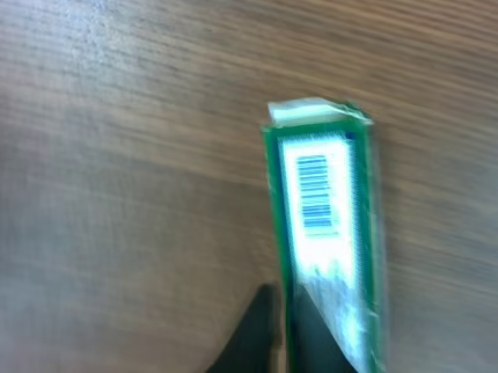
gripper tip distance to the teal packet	1.5 inches
